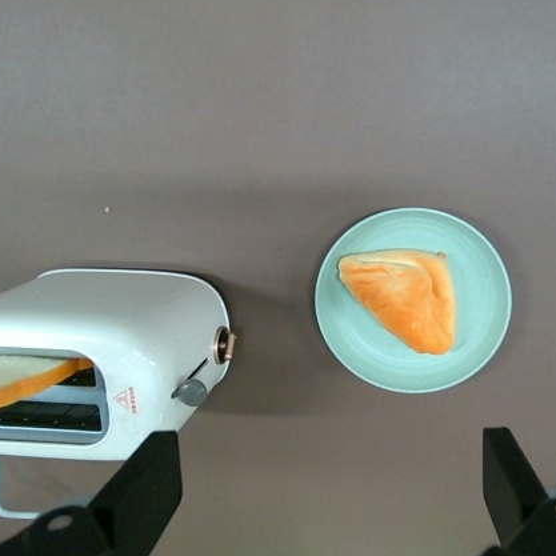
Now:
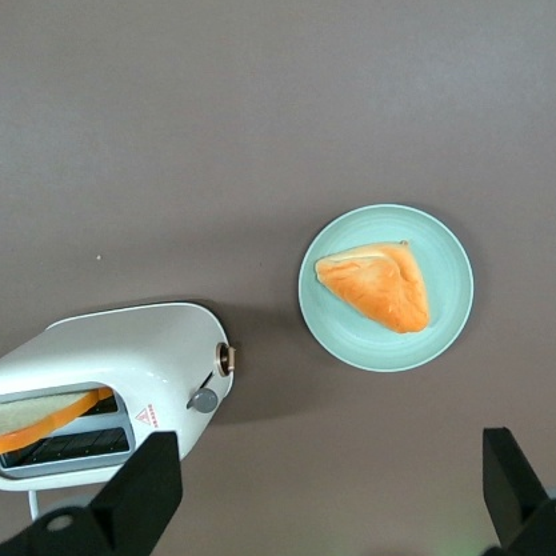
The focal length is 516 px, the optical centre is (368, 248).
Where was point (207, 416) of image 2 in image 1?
[191, 409]
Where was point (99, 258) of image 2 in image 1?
[107, 210]
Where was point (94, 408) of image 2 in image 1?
[70, 378]
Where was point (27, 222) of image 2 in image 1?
[37, 157]
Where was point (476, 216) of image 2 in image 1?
[527, 240]
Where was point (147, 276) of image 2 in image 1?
[155, 239]
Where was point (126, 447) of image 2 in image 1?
[98, 425]
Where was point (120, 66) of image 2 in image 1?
[165, 3]
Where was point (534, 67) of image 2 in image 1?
out of view
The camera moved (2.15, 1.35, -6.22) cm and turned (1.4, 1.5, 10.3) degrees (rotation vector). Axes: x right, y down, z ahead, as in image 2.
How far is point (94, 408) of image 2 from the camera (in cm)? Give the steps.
In image 1: (70, 378)
Lens distortion: small
With the camera's turn undone = (70, 378) rotated by (-1.4, -1.5, -10.3) degrees = (79, 447)
Disparity in y = 447 − 408 = 39 px
Pixels from centre = 447 − 248 = 199 px
Depth = (focal length × move down − pixels from centre × move ahead) / disparity = (516 × 1.35 − 199 × (-6.22)) / 39 = (696.6 − (-1237.78)) / 39 = 1934.38 / 39 = 49.6 cm
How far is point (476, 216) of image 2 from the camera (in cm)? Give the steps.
In image 1: (527, 240)
Lens distortion: small
With the camera's turn undone = (527, 240) rotated by (-1.4, -1.5, -10.3) degrees = (509, 226)
Disparity in x = 509 − 476 = 33 px
Pixels from centre = 509 − 368 = 141 px
Depth = (focal length × move right − pixels from centre × move ahead) / disparity = (516 × 2.15 − 141 × (-6.22)) / 33 = (1109.4 − (-877.02)) / 33 = 1986.42 / 33 = 60.2 cm
